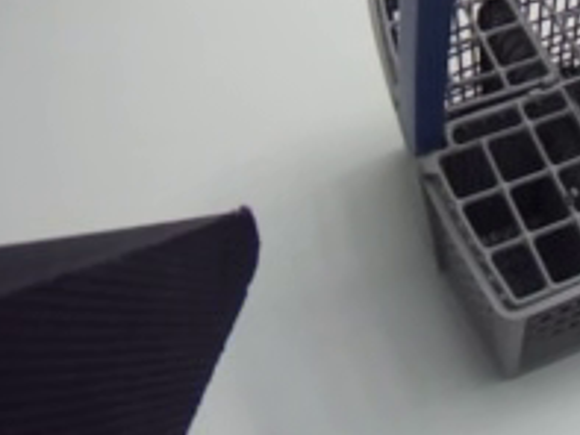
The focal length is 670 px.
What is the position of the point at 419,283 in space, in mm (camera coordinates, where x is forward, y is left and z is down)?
(331, -63, 34)

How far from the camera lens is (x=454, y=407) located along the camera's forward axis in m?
0.300

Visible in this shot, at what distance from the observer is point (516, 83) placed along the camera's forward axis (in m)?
0.230

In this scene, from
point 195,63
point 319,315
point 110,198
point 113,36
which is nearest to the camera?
point 319,315

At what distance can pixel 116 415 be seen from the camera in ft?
0.251

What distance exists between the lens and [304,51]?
16.31 inches

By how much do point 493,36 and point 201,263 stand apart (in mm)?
187

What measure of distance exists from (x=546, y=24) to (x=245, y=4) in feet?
0.853

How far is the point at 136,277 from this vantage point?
0.258ft

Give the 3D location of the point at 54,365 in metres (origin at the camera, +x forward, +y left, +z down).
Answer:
(0.066, 0.025, 0.016)

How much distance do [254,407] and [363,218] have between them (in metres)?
0.115

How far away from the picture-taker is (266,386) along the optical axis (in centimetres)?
32.9

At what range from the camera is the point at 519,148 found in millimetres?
219

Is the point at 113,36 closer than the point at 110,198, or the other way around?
the point at 110,198

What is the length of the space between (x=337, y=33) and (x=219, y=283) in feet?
1.125

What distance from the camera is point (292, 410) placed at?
0.321m

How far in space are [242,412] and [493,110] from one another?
19.7cm

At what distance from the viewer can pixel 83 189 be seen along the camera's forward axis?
41.2cm

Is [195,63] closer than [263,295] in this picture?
No

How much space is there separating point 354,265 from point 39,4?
349 mm

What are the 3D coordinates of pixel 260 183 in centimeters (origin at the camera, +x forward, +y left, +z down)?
(38.1, 1.7, -1.9)

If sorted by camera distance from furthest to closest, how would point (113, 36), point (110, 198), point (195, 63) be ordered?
1. point (113, 36)
2. point (195, 63)
3. point (110, 198)

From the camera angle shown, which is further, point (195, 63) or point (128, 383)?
point (195, 63)
